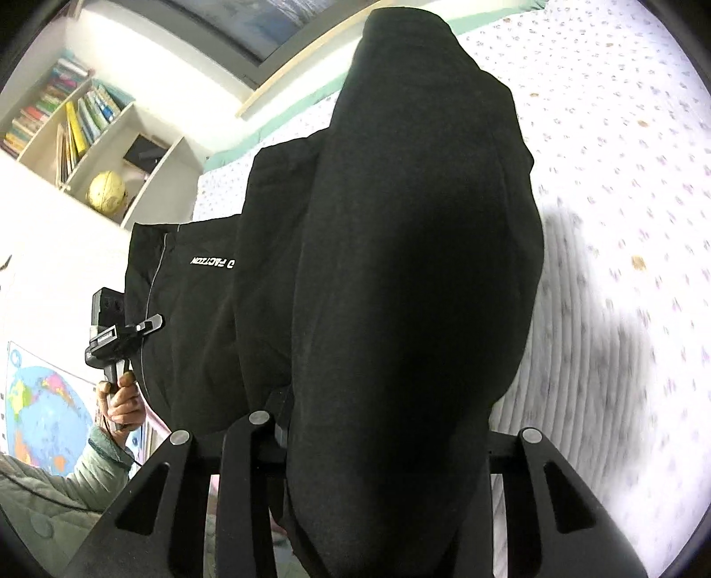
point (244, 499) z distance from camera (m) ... 0.044
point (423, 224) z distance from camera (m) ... 0.068
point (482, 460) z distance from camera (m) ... 0.060
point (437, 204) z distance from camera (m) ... 0.068
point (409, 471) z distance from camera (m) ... 0.059
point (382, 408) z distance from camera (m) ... 0.063
